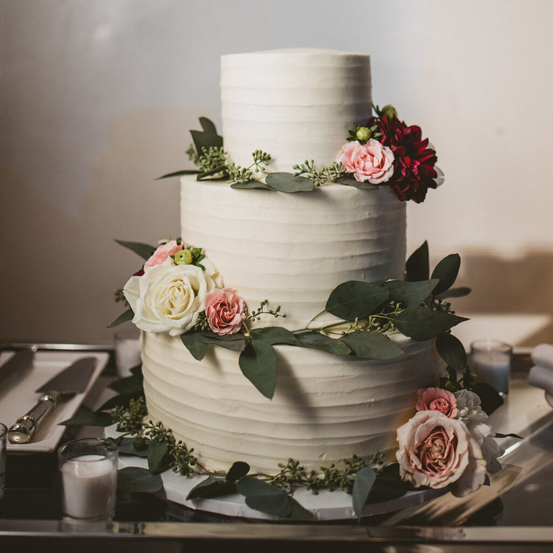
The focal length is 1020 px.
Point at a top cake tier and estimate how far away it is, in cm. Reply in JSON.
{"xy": [292, 105], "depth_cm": 99.0}
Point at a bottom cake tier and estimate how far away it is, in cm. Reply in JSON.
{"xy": [296, 410], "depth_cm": 96.8}
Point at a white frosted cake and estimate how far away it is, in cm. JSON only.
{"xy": [291, 278], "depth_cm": 98.0}
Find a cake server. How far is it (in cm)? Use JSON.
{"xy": [52, 398], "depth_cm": 116.4}
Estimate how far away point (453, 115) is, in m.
1.393
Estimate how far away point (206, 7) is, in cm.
136.1
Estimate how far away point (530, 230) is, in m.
1.435
